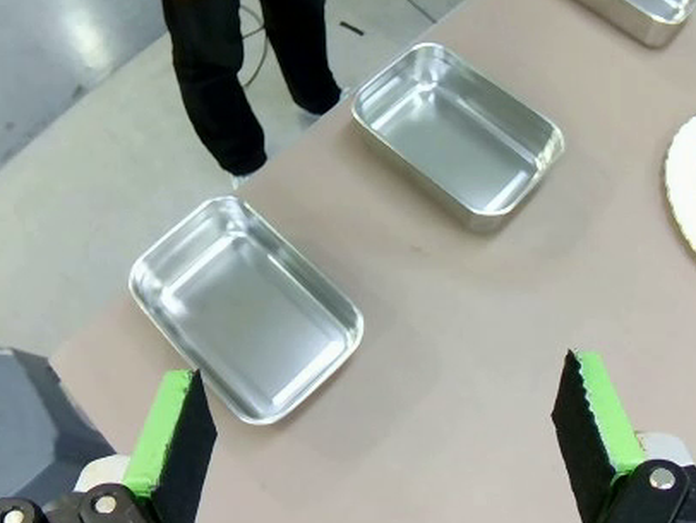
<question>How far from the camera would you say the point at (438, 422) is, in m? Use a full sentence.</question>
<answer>From the lens, the point at (438, 422) is about 0.51 m away.</answer>
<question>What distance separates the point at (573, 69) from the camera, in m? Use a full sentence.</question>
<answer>Along the camera's viewing axis, the point at (573, 69) is 0.65 m out.</answer>
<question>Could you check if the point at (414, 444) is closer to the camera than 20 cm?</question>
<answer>No</answer>
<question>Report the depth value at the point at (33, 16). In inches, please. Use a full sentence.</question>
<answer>The point at (33, 16) lies at roughly 78 in from the camera.</answer>
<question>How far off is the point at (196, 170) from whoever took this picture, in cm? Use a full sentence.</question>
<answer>From the lens, the point at (196, 170) is about 169 cm away.</answer>
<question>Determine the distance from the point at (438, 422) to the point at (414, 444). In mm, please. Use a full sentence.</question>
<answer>In the real scene, the point at (438, 422) and the point at (414, 444) are separated by 28 mm, point to point.</answer>
